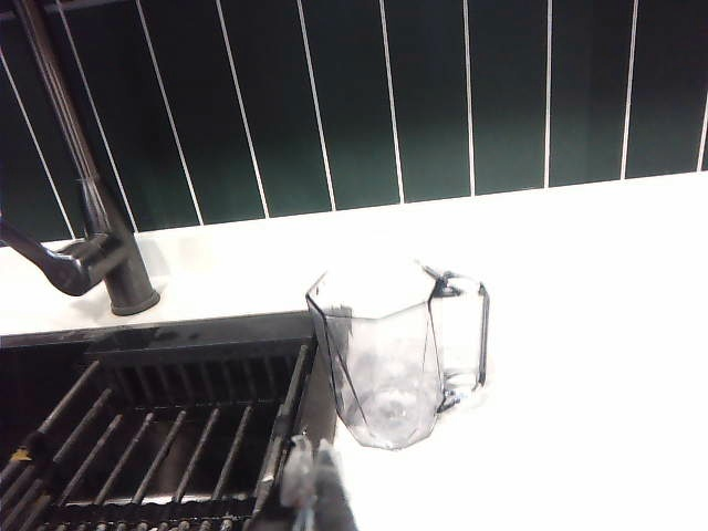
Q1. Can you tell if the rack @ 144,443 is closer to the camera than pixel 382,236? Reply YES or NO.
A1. YES

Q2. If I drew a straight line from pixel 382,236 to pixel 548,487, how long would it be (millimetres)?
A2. 336 mm

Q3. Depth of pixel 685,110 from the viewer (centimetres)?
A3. 50.2 cm

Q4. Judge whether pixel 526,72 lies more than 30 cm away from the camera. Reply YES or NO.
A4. YES

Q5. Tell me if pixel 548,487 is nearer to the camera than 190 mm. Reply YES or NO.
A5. NO

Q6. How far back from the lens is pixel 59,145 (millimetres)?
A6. 553 mm

